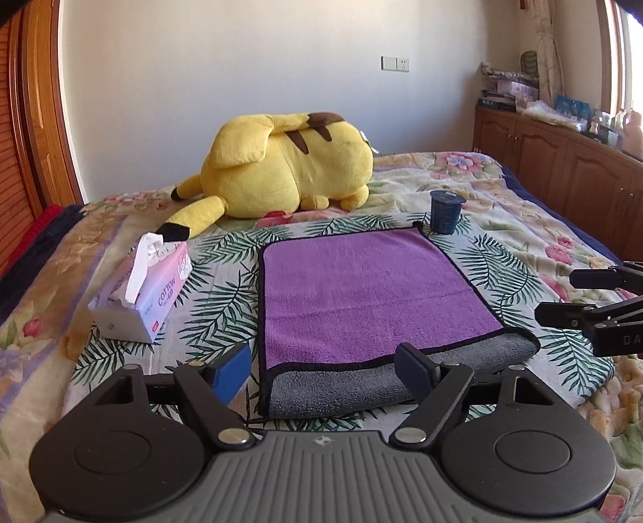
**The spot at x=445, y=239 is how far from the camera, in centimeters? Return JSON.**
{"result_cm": 49.8}

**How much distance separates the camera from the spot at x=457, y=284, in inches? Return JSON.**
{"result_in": 15.1}

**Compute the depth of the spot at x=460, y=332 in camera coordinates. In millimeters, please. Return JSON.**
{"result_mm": 312}

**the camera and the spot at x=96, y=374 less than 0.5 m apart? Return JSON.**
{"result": true}

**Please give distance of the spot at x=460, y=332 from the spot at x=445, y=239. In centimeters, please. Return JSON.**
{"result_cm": 23.5}

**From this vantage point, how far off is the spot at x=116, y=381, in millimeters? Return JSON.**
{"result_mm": 77}

